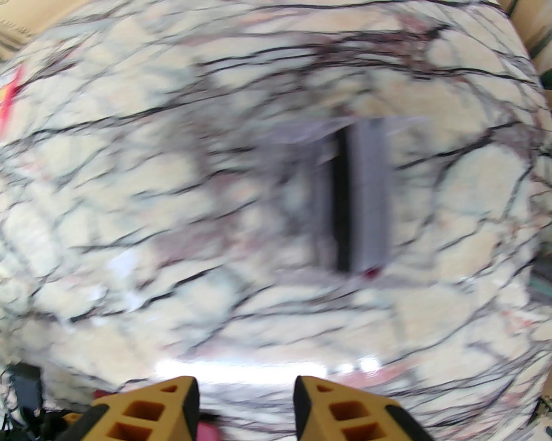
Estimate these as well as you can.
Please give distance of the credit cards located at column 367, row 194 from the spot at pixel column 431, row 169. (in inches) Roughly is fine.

about 4 in

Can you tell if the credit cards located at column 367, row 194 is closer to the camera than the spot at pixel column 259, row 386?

yes

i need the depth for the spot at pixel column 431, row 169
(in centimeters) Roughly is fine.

about 20 cm

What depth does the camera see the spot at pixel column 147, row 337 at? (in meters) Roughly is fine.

about 0.24 m

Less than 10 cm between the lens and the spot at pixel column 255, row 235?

no

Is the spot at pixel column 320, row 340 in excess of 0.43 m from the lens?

no

